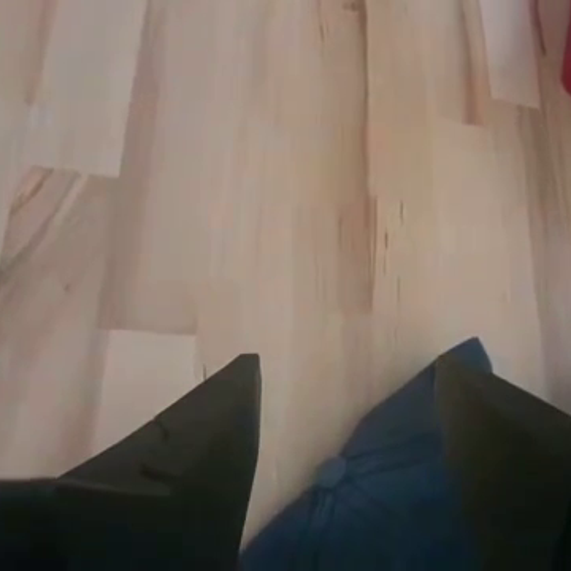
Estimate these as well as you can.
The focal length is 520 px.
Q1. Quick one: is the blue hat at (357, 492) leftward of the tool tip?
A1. No.

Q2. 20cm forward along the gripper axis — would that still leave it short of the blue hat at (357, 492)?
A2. No.

